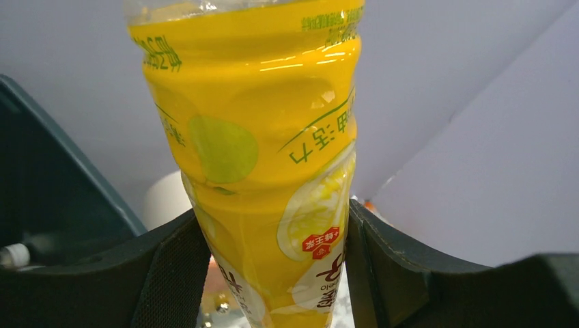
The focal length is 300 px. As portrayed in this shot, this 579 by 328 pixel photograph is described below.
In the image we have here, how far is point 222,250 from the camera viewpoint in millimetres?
107

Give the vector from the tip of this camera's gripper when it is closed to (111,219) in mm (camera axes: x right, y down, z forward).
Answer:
(-147, 26, 102)

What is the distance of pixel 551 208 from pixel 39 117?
0.97 metres

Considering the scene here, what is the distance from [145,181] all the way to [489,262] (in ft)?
2.88

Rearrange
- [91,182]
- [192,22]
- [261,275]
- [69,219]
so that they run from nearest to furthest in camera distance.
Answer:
[192,22] → [261,275] → [91,182] → [69,219]

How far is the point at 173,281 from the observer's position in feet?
0.30

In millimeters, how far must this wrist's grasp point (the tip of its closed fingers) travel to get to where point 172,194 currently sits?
335

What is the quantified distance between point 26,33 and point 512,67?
97.4 centimetres

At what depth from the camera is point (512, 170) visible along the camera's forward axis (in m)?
0.77

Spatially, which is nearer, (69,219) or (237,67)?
(237,67)

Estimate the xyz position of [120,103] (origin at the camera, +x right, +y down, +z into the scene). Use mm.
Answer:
(-226, -85, 387)

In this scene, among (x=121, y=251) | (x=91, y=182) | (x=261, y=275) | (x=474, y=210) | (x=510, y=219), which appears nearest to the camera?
(x=121, y=251)

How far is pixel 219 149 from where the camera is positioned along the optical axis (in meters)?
0.08

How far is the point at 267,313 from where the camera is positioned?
0.12 metres

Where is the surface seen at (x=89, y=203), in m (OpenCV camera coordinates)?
(-0.180, 0.032, 0.261)

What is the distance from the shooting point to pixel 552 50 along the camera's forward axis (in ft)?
2.32

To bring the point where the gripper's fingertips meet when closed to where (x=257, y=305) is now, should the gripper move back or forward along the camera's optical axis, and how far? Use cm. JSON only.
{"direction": "back", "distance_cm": 2.8}

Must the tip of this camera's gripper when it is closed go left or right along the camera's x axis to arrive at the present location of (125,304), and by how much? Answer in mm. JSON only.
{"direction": "left", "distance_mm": 30}

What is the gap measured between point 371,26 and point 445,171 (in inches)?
23.50

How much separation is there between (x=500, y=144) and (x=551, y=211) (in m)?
0.20

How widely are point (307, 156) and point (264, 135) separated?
15 millimetres

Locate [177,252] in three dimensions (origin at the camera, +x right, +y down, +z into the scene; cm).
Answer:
(-3.7, 2.7, 9.5)

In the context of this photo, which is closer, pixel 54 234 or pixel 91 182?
pixel 91 182

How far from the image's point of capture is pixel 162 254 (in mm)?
84

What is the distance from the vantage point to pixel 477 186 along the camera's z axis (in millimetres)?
827

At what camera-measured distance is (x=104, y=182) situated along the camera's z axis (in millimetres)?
259

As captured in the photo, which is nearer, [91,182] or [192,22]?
[192,22]
